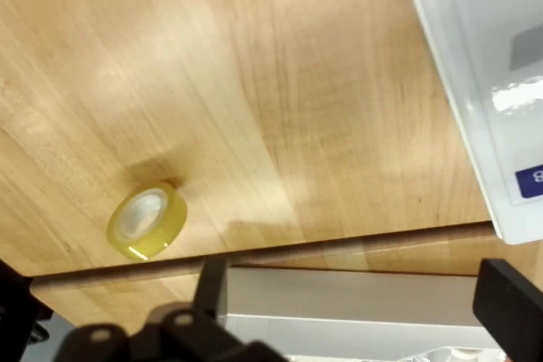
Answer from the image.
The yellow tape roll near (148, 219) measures 0.044 m across.
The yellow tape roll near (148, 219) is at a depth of 0.252 m.
